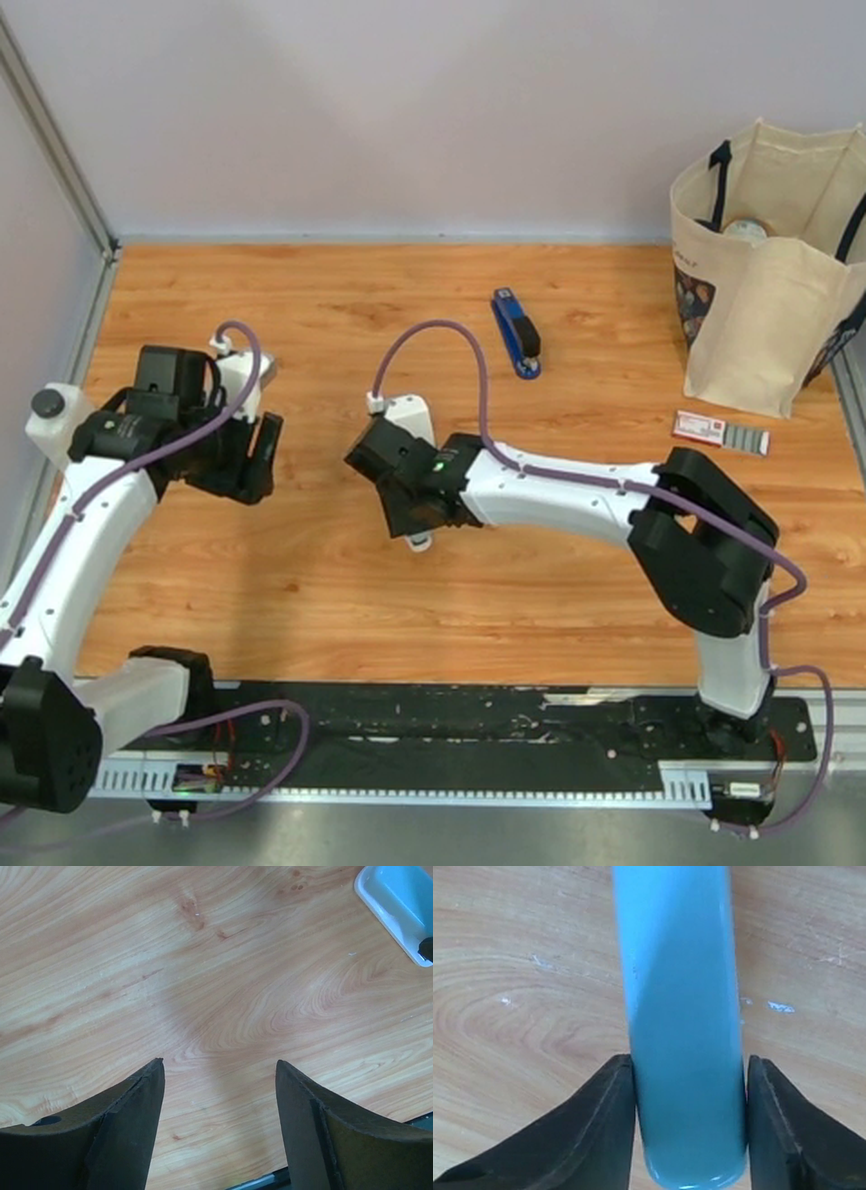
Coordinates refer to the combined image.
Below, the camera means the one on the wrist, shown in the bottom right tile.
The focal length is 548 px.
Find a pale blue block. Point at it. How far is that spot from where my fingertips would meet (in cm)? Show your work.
Where the fingertips would meet: pixel (666, 1072), depth ≈ 14.9 cm
Pale blue block: pixel (676, 947), depth ≈ 12.9 cm
Forward = object depth − fingertip depth = 12.9 − 14.9 = -2.0 cm
Right of the fingertips ≈ 0.3 cm
Down from the fingertips ≈ -3.2 cm
Straight-line distance = √(forward² + right² + down²) = √((-2.0)² + 0.3² + (-3.2)²) = 3.8 cm
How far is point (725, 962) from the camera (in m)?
0.130
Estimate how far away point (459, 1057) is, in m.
0.190
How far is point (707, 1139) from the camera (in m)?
0.137
